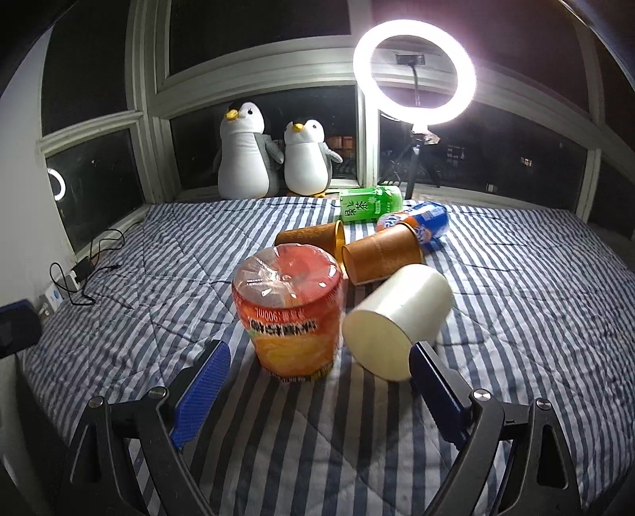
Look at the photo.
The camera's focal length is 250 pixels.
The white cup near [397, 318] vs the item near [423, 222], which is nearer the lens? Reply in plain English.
The closer one is the white cup.
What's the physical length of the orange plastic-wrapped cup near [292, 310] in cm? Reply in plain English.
Around 12.3 centimetres, longest side.
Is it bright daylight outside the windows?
No, it's dark
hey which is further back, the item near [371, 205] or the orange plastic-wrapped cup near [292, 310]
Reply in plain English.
The item near [371, 205] is further.
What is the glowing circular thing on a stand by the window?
It is a ring light.
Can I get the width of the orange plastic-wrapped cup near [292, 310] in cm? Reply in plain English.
roughly 7.9 centimetres
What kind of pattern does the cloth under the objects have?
Blue and white stripes
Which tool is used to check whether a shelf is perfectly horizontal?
A spirit level
